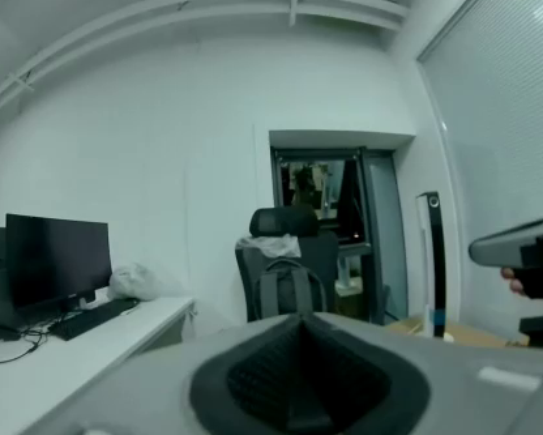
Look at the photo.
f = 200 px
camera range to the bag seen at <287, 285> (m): 0.75
